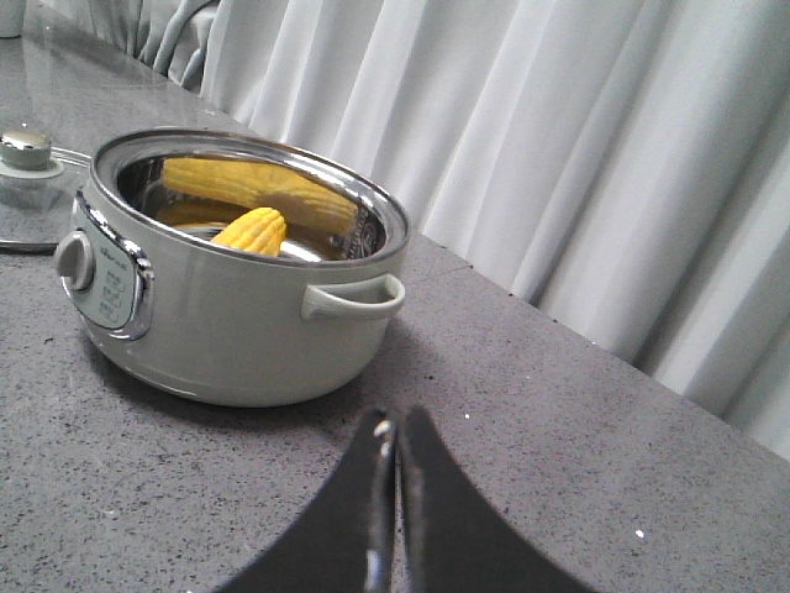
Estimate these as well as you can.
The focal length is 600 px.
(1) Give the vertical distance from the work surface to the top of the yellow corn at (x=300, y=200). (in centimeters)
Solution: 11.4
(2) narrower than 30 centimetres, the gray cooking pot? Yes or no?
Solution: yes
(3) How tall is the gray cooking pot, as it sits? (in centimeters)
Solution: 13.2
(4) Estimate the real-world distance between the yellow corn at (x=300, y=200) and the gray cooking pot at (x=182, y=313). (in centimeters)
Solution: 20.6
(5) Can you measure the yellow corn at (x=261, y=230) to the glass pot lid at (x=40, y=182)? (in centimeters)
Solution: 29.1
